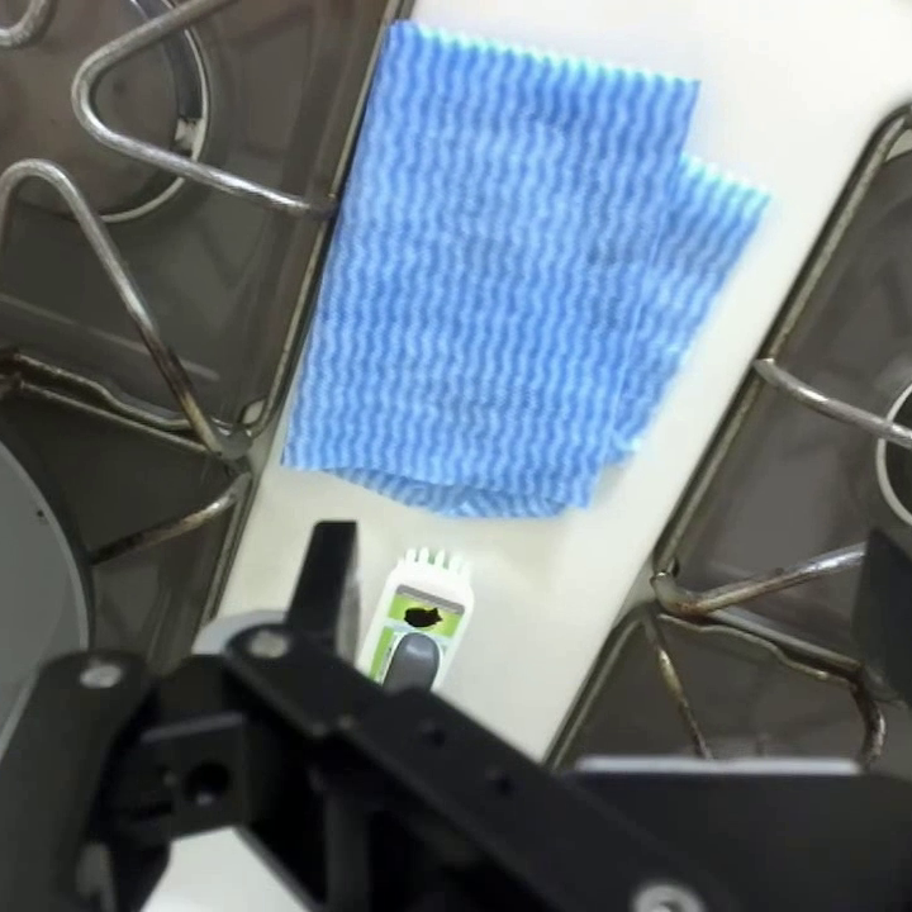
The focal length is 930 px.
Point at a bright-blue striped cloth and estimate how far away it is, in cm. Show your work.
Pixel: (533, 251)
Opposite edges: (471, 515), (590, 62)
Apparent size = √((590 − 471)² + (515 − 62)²) = 468 px
True size ≈ 17.5 cm
Depth = focal length × true size ÷ apparent size = 930 × 17.5 ÷ 468 = 34.8 cm
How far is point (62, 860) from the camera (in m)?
0.080
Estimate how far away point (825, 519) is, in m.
0.392
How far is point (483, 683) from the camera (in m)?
0.429
